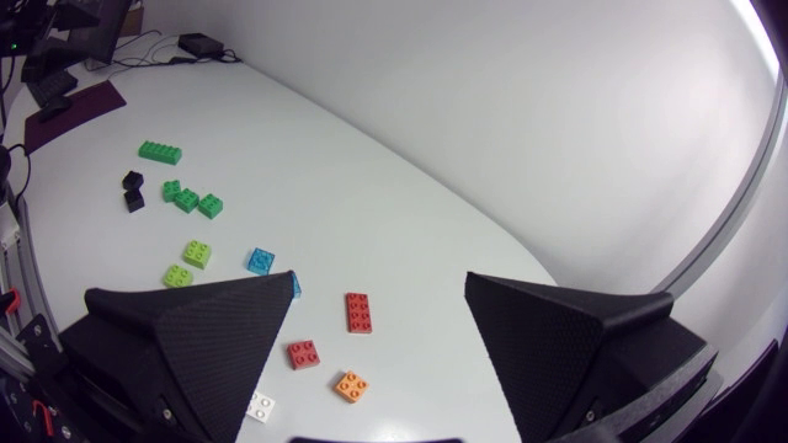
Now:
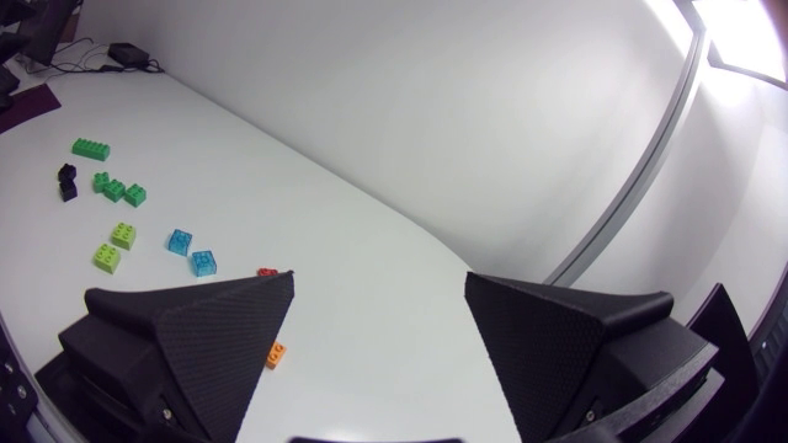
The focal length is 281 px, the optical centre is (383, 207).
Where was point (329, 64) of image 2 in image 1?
[422, 56]
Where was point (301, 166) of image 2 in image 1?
[392, 166]
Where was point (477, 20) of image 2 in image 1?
[579, 15]
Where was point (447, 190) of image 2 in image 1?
[544, 200]
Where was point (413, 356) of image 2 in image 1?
[490, 388]
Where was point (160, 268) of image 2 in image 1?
hidden
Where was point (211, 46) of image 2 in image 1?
[288, 34]
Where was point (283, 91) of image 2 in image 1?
[372, 84]
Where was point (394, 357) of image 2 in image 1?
[473, 389]
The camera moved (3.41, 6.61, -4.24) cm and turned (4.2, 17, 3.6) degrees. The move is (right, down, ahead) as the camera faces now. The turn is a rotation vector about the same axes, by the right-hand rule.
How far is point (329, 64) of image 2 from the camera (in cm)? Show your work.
In image 1: (422, 56)
Lens distortion: too large to triangulate
Depth ≈ 72.7 cm
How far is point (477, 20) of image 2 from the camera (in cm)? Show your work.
In image 1: (579, 15)
Lens distortion: too large to triangulate
Depth ≈ 61.6 cm
